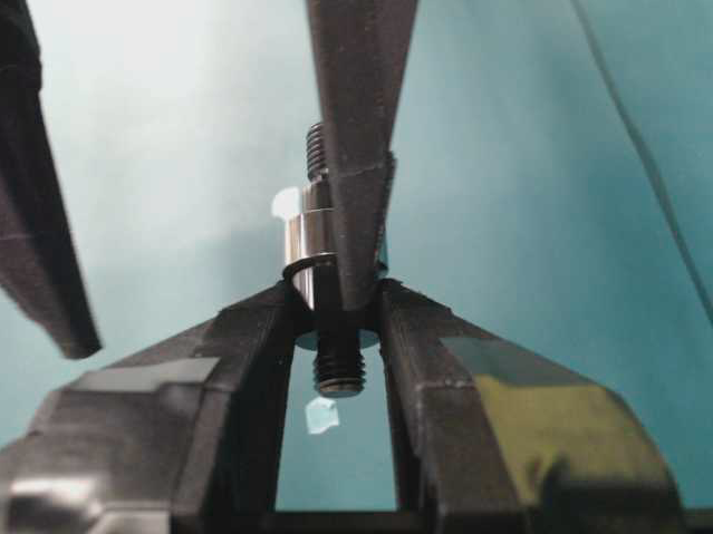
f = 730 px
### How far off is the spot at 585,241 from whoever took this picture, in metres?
0.305 metres

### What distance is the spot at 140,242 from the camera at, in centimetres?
32.7 centimetres

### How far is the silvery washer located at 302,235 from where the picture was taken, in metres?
0.157 metres

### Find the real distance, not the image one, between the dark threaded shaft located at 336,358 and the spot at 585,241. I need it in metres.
0.185 metres

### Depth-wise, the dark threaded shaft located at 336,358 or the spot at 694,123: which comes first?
the dark threaded shaft located at 336,358

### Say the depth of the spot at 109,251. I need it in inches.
12.9 inches

